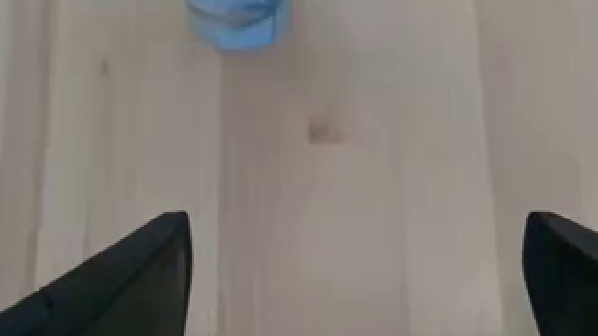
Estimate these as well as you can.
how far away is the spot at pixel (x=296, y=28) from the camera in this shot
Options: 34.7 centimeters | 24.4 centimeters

34.7 centimeters

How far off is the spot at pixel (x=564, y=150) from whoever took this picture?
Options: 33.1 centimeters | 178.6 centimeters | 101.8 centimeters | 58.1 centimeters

33.1 centimeters

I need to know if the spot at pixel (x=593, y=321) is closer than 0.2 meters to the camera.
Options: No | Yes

Yes

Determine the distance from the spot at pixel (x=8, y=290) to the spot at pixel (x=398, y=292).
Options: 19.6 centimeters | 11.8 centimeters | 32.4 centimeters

19.6 centimeters

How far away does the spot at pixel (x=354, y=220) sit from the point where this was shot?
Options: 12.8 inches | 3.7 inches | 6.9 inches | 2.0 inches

12.8 inches

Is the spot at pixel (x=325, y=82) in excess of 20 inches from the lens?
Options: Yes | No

No

